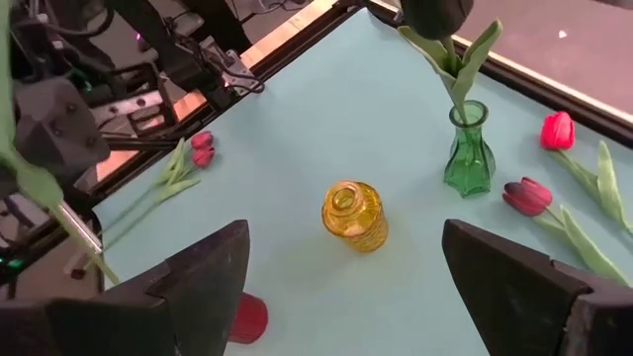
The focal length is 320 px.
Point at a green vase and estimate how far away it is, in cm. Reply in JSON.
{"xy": [469, 171], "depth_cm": 37.9}
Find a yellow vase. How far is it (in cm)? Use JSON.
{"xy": [352, 214], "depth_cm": 35.3}
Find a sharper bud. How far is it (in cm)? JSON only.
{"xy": [433, 16], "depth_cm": 15.5}
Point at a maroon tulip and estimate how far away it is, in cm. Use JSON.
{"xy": [526, 194], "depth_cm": 35.6}
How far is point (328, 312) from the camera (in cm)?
40.0
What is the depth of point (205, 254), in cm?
7.7
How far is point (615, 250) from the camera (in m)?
0.327
